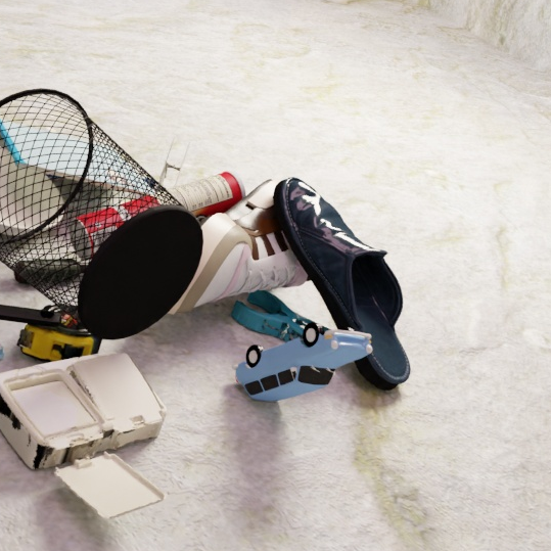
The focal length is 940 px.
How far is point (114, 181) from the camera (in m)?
1.262
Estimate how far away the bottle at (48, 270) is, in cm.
102.7
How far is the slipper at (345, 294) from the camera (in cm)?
105.5
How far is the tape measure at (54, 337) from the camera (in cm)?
91.1
